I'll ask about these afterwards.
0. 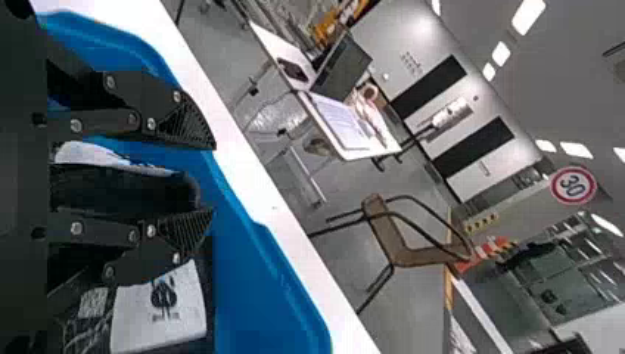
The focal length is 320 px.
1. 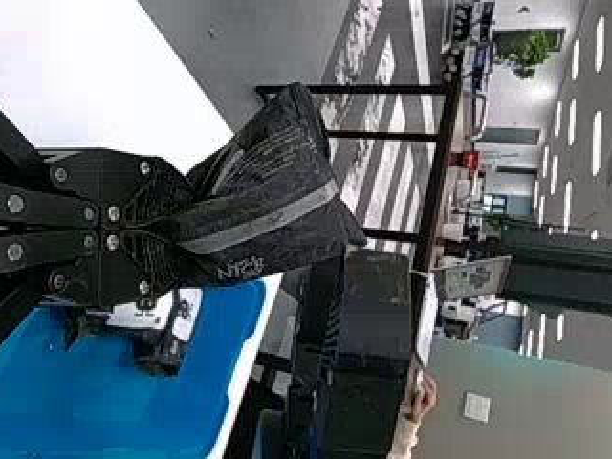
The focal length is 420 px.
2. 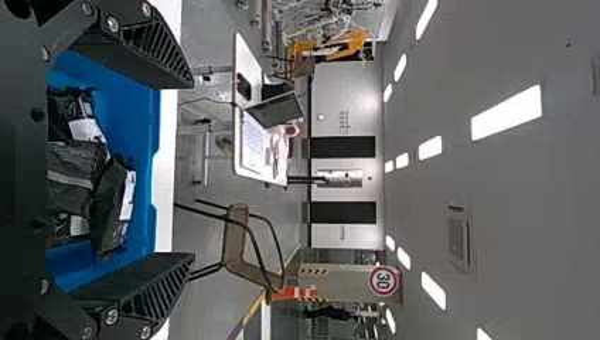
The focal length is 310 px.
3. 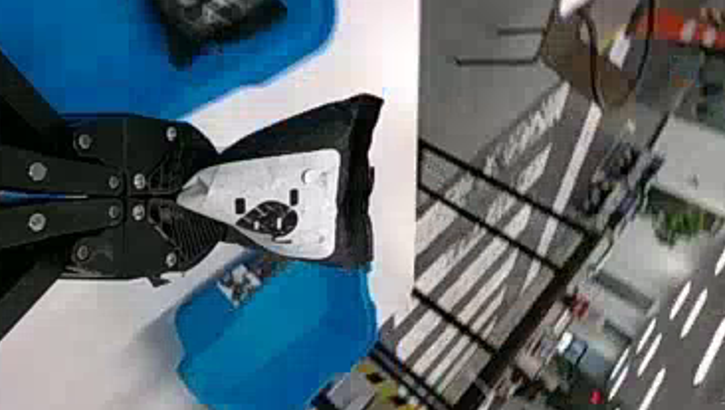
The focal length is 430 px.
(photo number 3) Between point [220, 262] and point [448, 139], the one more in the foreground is point [220, 262].
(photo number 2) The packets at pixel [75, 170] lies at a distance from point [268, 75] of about 4.63 m.
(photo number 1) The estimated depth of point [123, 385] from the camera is 0.49 m.
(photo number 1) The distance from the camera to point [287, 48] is 2.23 m.
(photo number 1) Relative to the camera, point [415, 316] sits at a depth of 1.22 m.
